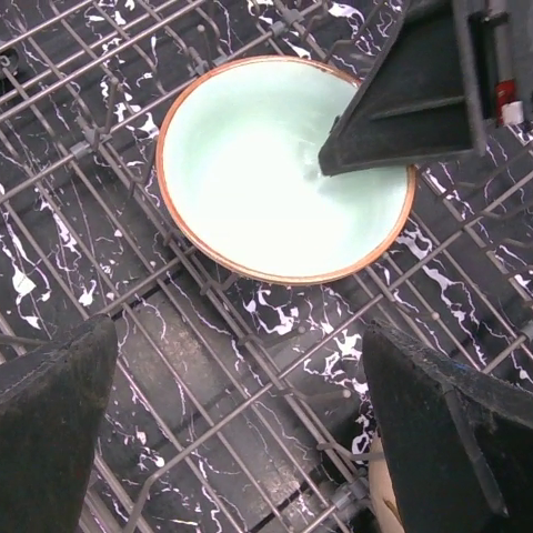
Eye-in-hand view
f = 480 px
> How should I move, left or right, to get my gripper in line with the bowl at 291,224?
Right
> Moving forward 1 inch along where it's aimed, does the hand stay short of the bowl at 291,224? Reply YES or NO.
YES
